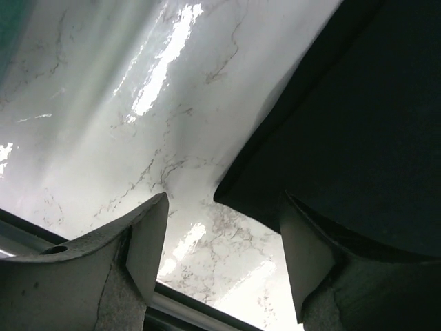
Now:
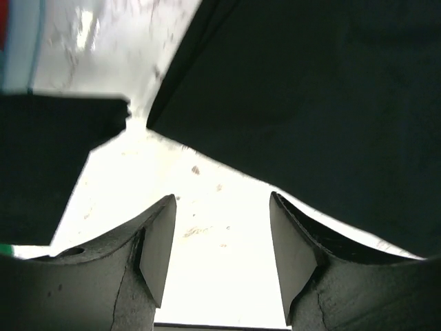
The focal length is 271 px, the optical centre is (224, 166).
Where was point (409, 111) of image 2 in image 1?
out of view
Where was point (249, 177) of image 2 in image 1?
out of view
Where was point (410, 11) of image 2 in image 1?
out of view
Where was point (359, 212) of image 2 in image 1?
out of view
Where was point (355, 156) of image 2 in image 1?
out of view
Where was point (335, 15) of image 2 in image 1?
out of view
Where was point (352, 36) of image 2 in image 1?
out of view
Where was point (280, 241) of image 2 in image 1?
on the gripper
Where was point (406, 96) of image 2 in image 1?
out of view
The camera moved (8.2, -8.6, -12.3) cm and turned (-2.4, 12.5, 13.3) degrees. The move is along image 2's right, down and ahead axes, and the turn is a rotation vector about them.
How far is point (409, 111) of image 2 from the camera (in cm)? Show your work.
In image 1: out of view, so can't triangulate
Estimated depth ≈ 28.3 cm
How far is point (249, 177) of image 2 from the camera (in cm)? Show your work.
In image 1: out of view, so can't triangulate
Estimated depth ≈ 27.0 cm
